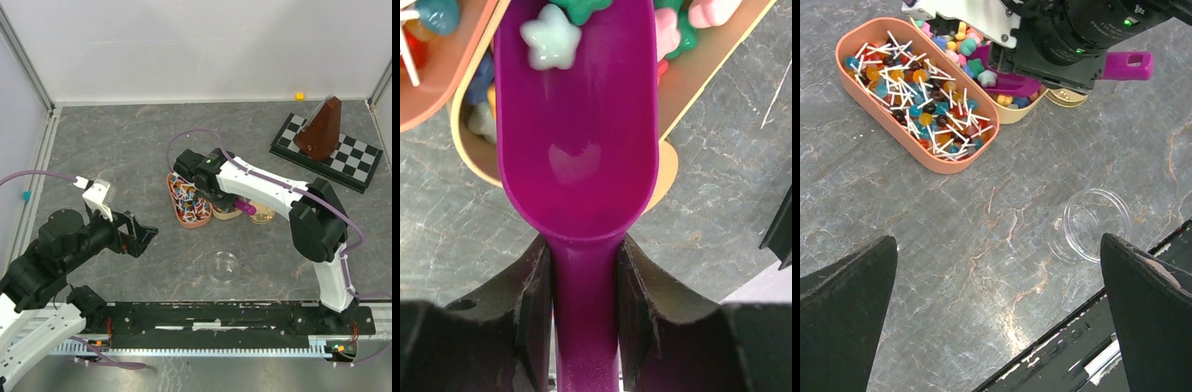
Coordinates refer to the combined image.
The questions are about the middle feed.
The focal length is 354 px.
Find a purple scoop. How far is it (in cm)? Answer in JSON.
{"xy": [576, 139], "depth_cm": 15.0}
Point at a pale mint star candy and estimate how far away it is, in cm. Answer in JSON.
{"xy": [549, 36], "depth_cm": 12.7}
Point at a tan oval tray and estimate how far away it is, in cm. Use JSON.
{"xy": [702, 70], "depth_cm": 16.6}
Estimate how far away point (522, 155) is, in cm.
13.7
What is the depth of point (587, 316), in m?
0.12
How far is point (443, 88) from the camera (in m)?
0.12
